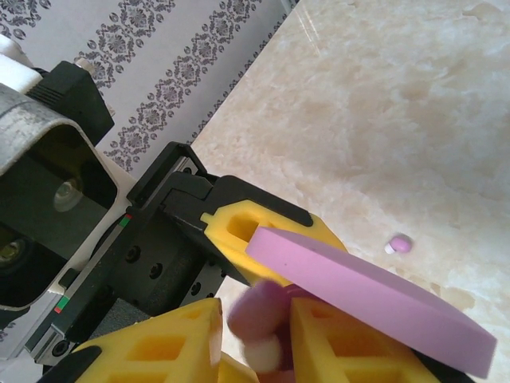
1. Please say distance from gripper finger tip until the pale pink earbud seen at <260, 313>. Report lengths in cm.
It's 0.4 centimeters.
